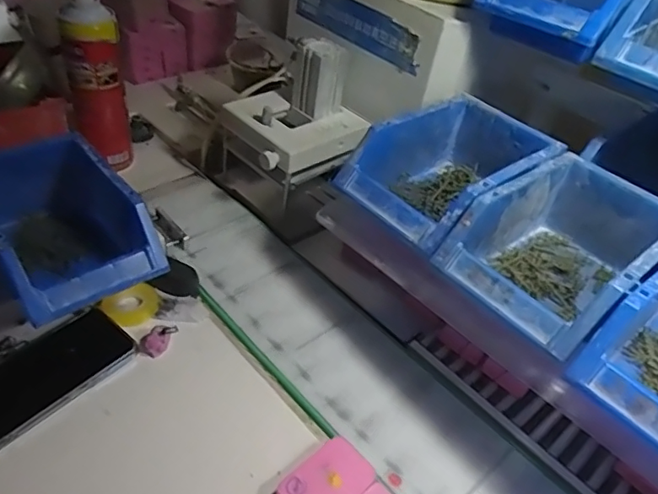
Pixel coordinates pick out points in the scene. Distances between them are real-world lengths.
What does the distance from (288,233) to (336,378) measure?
0.205 metres

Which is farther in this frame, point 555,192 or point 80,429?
point 555,192

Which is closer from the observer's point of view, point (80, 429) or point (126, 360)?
point (80, 429)

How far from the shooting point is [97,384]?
0.461 meters

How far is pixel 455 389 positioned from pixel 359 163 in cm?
22.9

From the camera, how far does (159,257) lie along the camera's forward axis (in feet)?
1.589

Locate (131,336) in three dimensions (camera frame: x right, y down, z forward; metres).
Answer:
(-0.187, 0.085, 0.506)

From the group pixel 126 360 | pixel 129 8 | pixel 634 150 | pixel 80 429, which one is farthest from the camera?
pixel 129 8

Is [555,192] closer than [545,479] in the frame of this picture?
No

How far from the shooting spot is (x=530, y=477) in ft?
1.480

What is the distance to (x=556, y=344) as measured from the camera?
38.0cm

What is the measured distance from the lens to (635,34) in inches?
18.49

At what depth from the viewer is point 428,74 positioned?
0.586 meters

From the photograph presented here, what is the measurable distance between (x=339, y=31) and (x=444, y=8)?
5.23 inches

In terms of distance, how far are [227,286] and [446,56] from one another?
0.328 meters

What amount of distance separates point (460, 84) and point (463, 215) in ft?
0.744

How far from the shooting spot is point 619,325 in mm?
363

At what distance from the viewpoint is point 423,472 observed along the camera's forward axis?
44.0 cm

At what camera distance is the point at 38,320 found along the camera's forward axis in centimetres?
41.8

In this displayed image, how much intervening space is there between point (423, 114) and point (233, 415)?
0.326 m

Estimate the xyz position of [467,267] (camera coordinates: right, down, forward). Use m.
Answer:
(0.107, 0.016, 0.426)

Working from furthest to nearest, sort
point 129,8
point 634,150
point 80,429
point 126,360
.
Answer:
point 129,8
point 634,150
point 126,360
point 80,429

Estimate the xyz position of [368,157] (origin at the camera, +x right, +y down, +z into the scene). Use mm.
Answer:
(35, -81, 501)
